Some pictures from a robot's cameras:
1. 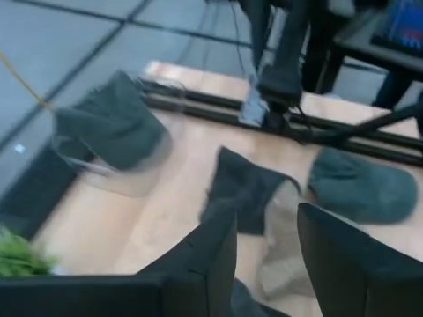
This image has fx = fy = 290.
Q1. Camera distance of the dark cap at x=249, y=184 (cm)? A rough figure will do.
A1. Its depth is about 52 cm.

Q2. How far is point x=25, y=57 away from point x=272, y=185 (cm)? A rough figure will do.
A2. Best guess: 243 cm.

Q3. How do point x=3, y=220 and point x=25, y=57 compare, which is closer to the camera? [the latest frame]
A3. Point x=3, y=220 is closest.

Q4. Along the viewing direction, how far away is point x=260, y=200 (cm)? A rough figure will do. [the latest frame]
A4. 51 cm from the camera.

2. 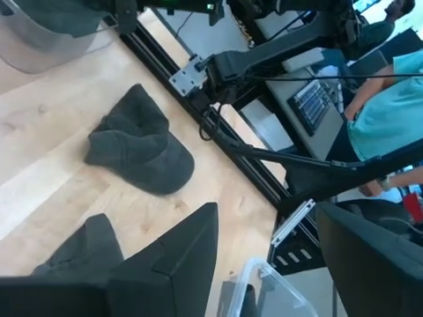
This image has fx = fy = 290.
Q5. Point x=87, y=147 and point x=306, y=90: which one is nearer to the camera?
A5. Point x=87, y=147 is nearer the lens.

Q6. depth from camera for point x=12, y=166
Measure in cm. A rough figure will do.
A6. It's 38 cm away.

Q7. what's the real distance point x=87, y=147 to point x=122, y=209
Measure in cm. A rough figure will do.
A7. Estimated: 11 cm.

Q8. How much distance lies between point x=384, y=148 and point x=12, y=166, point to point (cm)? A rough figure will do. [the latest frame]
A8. That's roughly 132 cm.

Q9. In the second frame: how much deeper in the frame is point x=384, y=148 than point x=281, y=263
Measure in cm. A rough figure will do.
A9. By about 33 cm.

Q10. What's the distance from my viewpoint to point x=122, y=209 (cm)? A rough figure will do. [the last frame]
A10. The depth is 46 cm.

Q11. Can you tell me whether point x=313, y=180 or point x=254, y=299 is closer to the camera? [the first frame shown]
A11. Pretty sure it's point x=254, y=299.

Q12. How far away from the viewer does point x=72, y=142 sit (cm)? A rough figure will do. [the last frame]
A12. 45 cm, roughly.

